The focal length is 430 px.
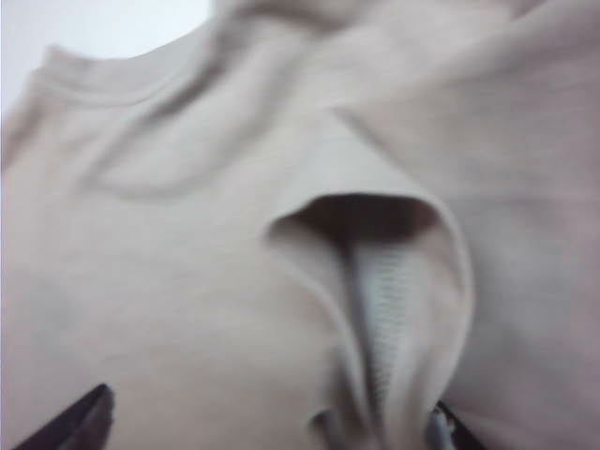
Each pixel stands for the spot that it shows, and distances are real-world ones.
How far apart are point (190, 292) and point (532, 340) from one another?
15.2cm

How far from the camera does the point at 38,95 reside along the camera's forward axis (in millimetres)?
315

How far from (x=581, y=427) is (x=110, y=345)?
23.3 cm

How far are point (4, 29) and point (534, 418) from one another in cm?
46.2

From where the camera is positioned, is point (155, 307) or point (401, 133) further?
point (155, 307)

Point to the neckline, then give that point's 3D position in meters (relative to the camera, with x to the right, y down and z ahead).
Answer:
(104, 89), at (-0.123, -0.082, 0.261)

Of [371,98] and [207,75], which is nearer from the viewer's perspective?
[371,98]

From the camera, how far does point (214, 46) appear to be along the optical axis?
0.670ft

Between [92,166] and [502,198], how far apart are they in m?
0.242

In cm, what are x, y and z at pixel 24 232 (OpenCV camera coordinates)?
(-21.4, 0.6, 32.6)

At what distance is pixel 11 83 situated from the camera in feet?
1.146

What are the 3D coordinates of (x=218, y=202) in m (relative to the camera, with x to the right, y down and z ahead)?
(-0.042, -0.010, 0.207)

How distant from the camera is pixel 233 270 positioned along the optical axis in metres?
0.201

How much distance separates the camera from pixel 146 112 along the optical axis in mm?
237

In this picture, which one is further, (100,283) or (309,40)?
(100,283)

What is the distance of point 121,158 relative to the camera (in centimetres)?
25.2

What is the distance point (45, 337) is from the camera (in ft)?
0.984

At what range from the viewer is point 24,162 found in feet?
1.081
